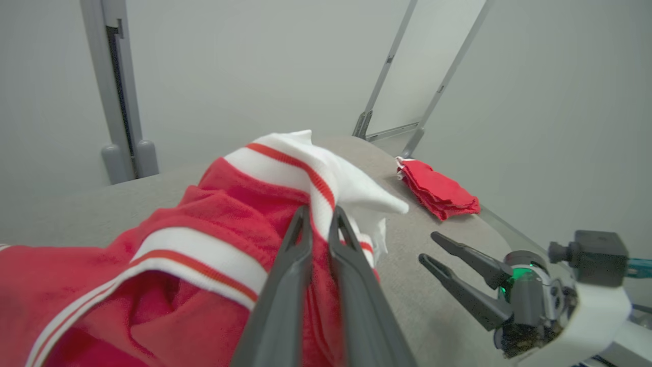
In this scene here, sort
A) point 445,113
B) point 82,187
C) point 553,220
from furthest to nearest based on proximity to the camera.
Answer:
point 445,113, point 553,220, point 82,187

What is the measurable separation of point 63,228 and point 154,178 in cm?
12.6

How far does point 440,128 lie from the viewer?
1235mm

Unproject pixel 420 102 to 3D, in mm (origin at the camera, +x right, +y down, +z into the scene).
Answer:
(638, -623, 1681)

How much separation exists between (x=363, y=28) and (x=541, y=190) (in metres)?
0.98

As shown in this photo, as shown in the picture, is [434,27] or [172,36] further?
[434,27]

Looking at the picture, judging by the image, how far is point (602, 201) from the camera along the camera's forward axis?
871 millimetres

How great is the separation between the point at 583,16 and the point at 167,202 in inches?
51.20

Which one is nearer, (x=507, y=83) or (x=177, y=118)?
(x=177, y=118)

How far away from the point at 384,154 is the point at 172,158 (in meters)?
0.60

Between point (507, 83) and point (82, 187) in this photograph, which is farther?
point (507, 83)

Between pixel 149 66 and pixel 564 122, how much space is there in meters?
1.34

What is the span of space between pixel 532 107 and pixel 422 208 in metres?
0.85

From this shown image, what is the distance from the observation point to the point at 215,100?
0.69 metres

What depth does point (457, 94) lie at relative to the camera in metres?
1.14

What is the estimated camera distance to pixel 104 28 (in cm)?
43.8

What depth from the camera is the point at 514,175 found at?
1.08 metres

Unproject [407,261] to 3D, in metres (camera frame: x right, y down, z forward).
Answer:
(0.127, 0.105, 0.389)

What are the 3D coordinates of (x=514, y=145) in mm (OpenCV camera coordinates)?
(802, -208, 1039)

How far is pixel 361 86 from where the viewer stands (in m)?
1.12

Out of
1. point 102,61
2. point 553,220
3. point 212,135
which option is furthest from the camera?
point 553,220

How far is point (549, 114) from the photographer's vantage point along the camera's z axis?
925mm

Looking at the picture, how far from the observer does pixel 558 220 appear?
967 mm
